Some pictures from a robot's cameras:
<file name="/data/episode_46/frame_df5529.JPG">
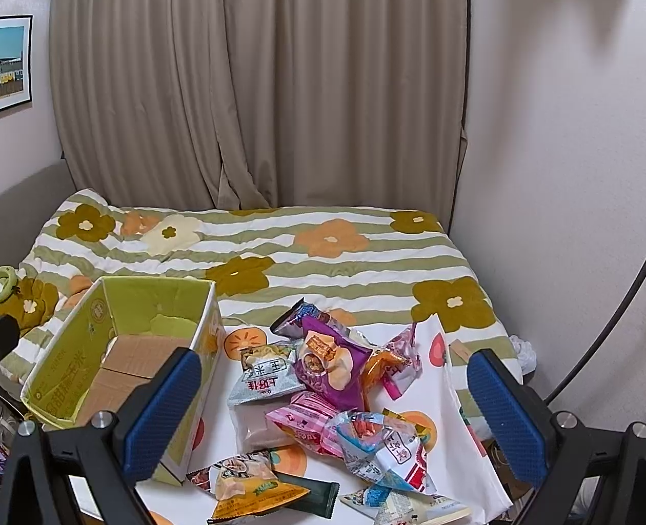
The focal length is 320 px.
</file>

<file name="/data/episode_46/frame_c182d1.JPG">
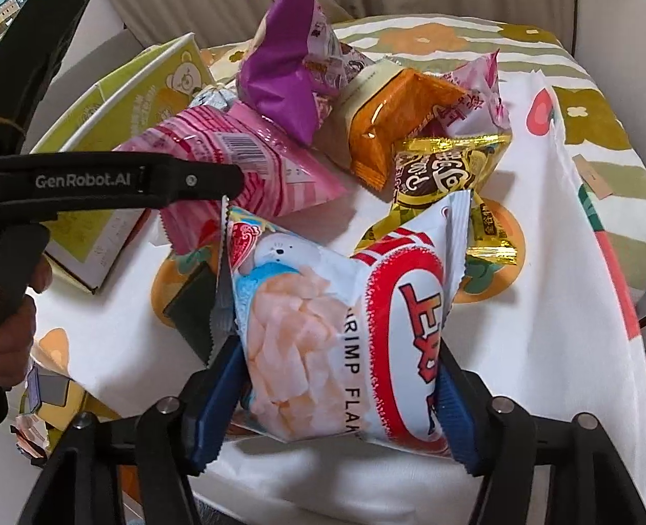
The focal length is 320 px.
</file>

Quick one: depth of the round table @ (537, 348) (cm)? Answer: 13.3cm
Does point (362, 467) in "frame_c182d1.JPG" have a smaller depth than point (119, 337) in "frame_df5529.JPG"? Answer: Yes
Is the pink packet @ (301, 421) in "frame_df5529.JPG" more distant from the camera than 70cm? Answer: No
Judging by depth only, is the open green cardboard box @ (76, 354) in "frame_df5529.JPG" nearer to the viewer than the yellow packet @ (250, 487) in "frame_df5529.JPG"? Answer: No
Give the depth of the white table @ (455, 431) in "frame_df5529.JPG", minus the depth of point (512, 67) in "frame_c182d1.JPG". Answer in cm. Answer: -22.1cm
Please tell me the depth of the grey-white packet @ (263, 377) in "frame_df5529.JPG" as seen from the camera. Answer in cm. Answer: 42.2cm
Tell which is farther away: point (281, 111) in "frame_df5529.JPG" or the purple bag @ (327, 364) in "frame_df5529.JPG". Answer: Point (281, 111) in "frame_df5529.JPG"
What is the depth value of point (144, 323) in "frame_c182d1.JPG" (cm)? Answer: 22.6cm
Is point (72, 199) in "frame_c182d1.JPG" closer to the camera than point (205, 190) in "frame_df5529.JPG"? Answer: Yes
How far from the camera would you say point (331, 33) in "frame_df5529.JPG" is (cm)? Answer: 111.5cm
